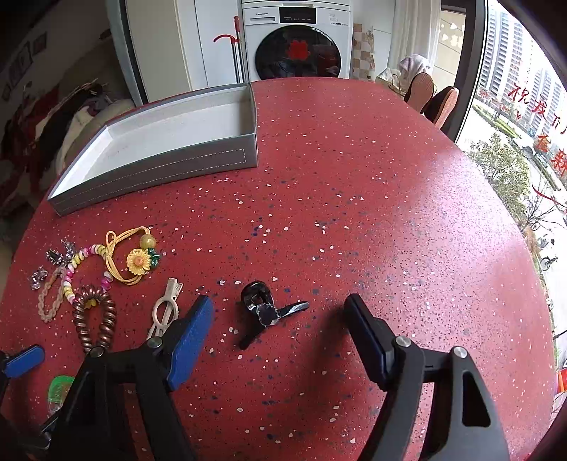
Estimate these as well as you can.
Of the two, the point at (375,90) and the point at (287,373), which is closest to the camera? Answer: The point at (287,373)
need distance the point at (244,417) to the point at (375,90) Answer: 22 inches
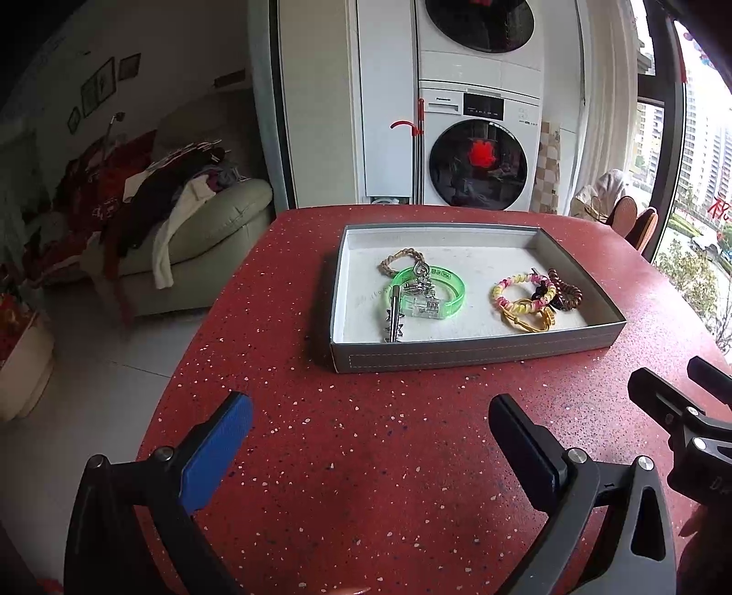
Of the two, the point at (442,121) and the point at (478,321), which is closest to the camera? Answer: The point at (478,321)
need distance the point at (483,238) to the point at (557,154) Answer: 50 inches
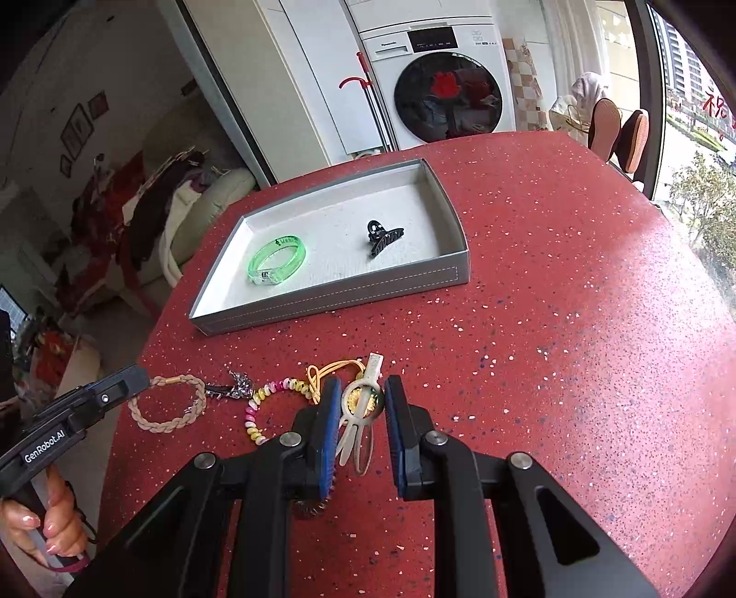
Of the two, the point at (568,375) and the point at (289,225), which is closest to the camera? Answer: The point at (568,375)
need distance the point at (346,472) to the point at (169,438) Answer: 8 inches
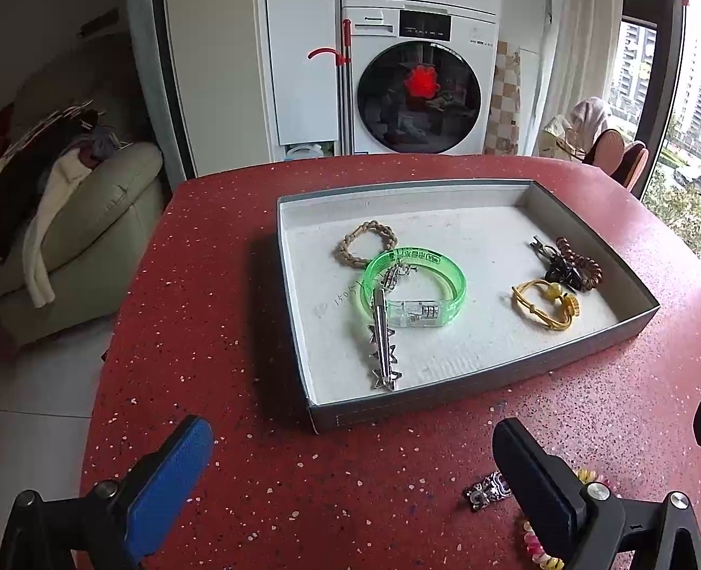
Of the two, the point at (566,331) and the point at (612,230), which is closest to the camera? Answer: The point at (566,331)
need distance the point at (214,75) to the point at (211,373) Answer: 36 inches
